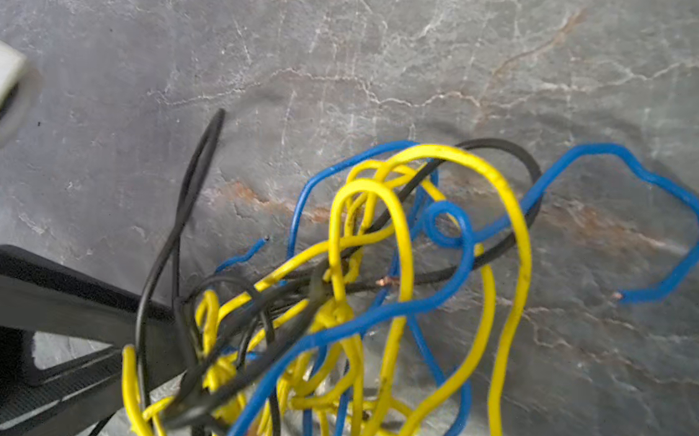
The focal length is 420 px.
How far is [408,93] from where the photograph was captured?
0.16m

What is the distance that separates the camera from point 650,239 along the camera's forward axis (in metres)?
0.12

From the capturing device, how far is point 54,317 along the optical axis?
129 millimetres

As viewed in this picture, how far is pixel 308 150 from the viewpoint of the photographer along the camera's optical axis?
173 millimetres

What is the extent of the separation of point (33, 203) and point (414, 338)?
0.848ft

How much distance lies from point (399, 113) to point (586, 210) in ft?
0.23

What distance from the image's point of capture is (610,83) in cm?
12.7

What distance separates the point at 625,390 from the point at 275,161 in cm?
14.3

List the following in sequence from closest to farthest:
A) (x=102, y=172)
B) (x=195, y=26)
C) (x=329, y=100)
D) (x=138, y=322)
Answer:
1. (x=138, y=322)
2. (x=329, y=100)
3. (x=195, y=26)
4. (x=102, y=172)

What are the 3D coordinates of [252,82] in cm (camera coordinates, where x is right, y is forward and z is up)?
(-4.4, 19.0, 5.8)

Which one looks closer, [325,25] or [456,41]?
[456,41]

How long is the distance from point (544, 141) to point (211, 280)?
0.14 m

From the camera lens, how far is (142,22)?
230mm

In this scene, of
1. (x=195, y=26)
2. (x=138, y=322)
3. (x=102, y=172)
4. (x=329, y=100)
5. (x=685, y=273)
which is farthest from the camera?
(x=102, y=172)

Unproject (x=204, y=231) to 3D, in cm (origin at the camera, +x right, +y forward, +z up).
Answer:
(-6.8, 19.4, -0.6)

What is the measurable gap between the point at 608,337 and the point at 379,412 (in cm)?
6.9

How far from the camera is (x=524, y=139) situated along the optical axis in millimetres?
136

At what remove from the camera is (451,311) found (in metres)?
0.14

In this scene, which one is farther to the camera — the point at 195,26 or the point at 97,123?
the point at 97,123

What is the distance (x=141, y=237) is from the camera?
0.21 metres

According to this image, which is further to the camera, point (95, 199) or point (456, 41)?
point (95, 199)

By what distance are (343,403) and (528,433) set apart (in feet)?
0.19

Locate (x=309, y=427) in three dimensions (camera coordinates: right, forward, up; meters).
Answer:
(-0.015, 0.153, -0.073)
